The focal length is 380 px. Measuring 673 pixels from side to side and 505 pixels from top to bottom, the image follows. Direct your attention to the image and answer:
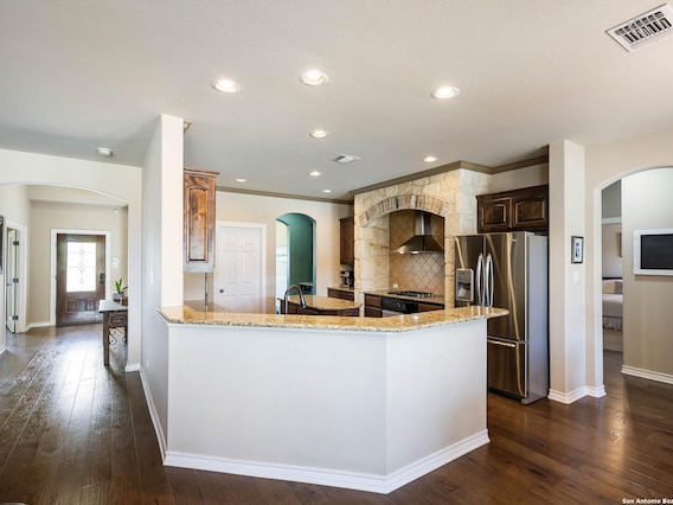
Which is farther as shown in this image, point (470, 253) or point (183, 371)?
point (470, 253)

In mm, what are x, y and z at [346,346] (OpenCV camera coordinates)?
(64, 578, 2333)

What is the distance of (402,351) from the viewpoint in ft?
7.69

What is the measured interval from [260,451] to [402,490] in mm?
914

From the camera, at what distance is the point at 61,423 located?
3.20 metres

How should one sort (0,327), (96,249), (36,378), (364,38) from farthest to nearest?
1. (96,249)
2. (0,327)
3. (36,378)
4. (364,38)

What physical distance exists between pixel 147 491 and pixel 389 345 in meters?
1.67

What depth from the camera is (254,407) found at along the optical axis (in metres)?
2.45

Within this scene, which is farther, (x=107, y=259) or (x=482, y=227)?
(x=107, y=259)

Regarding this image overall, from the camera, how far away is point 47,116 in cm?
307

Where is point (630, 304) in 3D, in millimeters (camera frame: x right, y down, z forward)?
(3554, 620, 4503)

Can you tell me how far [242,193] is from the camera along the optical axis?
6345mm

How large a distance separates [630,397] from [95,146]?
592cm

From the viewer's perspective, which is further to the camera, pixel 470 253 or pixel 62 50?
pixel 470 253

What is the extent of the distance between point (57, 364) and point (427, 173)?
17.6 feet

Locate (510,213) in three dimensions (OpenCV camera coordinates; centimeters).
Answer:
(197, -44, 426)

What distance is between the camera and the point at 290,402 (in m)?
2.40

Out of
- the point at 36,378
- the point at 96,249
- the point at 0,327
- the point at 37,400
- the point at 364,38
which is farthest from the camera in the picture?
the point at 96,249

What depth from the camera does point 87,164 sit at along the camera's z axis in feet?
14.3

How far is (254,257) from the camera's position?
655 cm

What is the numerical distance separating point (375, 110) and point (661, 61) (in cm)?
178

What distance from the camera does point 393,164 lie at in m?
4.60

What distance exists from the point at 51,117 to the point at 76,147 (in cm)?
84
